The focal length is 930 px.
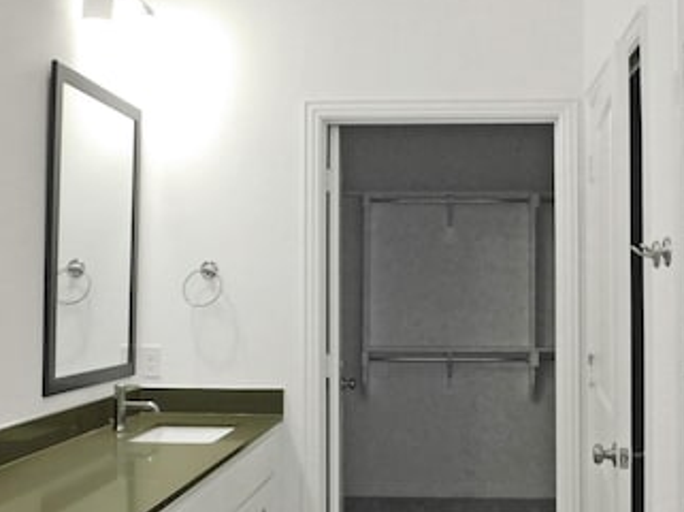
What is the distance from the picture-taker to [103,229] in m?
3.23

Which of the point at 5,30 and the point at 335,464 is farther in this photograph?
the point at 335,464

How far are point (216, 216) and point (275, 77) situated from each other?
572 mm

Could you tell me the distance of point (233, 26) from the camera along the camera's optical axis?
3580 millimetres

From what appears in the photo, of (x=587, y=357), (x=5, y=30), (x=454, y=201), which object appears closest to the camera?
(x=5, y=30)

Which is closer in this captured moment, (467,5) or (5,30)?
(5,30)

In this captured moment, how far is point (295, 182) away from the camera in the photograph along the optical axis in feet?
11.6

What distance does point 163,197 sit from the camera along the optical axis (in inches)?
142

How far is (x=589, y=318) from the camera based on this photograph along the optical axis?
321cm

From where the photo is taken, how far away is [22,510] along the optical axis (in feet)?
6.85

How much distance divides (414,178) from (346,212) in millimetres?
474

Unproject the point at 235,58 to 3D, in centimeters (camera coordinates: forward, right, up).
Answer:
(358, -40, 75)

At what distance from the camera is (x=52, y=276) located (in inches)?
111

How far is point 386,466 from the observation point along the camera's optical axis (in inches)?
227

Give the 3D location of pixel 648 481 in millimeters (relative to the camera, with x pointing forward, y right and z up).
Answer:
(2069, 703, -515)

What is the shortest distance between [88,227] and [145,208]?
1.67 ft

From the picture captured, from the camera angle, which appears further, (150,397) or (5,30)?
(150,397)

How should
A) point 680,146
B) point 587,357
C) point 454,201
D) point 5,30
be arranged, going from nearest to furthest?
point 680,146, point 5,30, point 587,357, point 454,201

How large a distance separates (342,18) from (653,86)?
1.69 metres

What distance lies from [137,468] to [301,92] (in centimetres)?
160

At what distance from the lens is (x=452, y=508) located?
5471 millimetres

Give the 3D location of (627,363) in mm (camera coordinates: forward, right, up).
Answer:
(2274, 718, -270)

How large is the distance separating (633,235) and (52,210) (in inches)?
66.5
